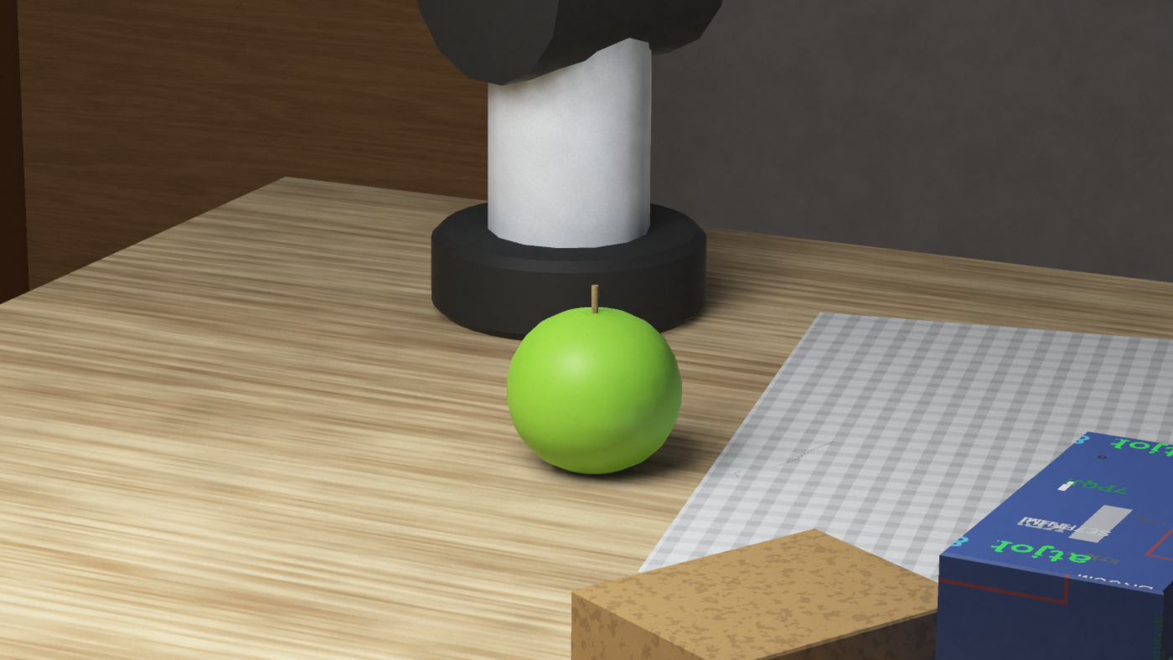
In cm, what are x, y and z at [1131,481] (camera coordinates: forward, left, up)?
(99.2, -16.2, -4.5)

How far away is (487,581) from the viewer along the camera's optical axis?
3.640 feet

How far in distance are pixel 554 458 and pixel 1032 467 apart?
0.177 meters

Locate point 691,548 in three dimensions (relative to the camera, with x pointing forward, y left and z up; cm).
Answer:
(114.1, -3.6, -7.4)

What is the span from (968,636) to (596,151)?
18.69 inches

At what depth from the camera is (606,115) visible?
1369mm

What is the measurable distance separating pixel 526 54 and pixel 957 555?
1.515ft

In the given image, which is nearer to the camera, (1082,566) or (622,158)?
(1082,566)

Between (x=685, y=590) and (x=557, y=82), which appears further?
(x=557, y=82)

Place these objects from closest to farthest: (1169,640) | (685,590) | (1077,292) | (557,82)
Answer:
(1169,640), (685,590), (557,82), (1077,292)

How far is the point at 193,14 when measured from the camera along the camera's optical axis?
8.150 ft

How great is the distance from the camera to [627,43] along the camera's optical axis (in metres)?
1.366

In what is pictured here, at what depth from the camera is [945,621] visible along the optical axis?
3.076 ft

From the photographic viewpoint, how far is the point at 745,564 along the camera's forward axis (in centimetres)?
103.6

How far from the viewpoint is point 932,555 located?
3.725 feet

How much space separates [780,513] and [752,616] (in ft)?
0.602

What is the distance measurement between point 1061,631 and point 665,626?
12.5 cm

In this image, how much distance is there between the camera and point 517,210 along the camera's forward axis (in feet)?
4.543

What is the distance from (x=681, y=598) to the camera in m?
1.007

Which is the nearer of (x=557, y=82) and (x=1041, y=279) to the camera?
(x=557, y=82)

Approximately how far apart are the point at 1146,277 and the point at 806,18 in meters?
0.465

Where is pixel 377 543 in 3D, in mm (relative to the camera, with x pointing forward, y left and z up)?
(1143, 71, -73)

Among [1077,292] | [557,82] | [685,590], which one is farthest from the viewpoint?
[1077,292]
